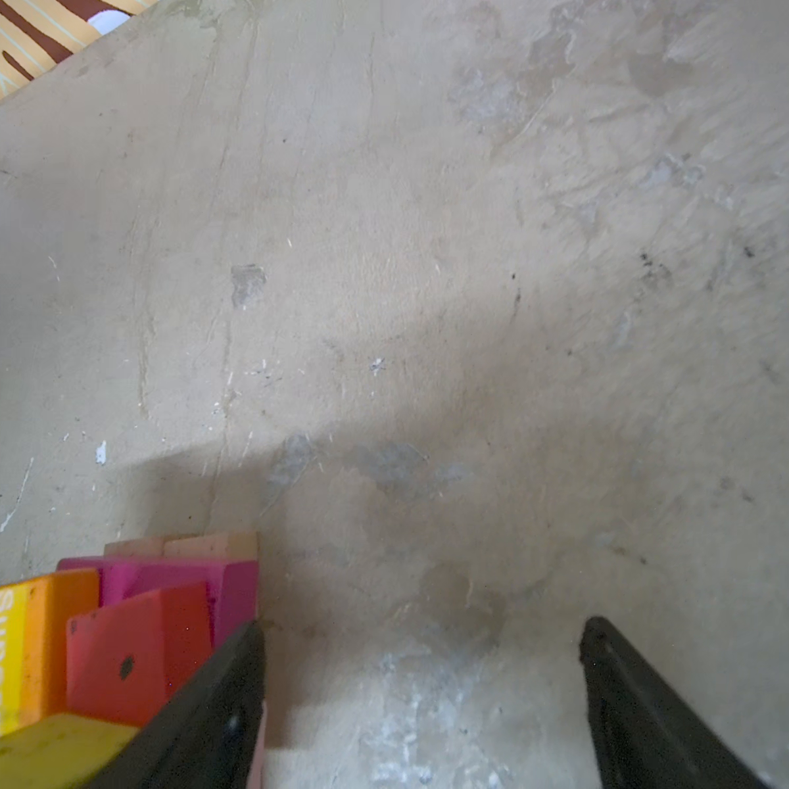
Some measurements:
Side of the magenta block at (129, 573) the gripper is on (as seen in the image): right
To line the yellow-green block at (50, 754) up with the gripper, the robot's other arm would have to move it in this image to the right.
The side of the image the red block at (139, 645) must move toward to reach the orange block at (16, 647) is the left.
